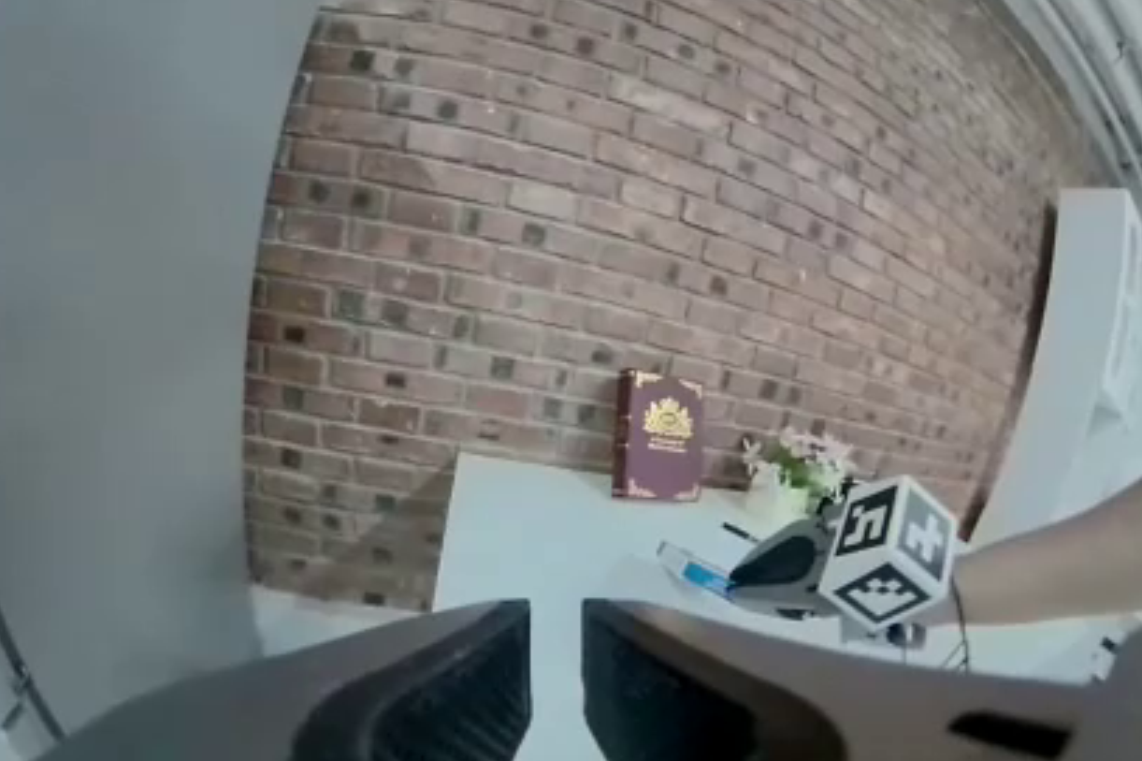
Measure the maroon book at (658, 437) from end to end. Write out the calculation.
Real size ≈ 20.8 cm
Opposite edges: (655, 497), (662, 377)
Apparent size = sqrt((662 - 655)^2 + (497 - 377)^2) = 120 px
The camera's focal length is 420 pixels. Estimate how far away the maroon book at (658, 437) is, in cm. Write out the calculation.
Distance = focal length * real size / apparent size = 420 * 20.8 / 120 = 72.8 cm
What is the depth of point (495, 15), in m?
0.583
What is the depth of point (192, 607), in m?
0.464
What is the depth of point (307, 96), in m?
0.570
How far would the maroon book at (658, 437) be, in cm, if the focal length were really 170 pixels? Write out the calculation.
Distance = focal length * real size / apparent size = 170 * 20.8 / 120 = 29.5 cm
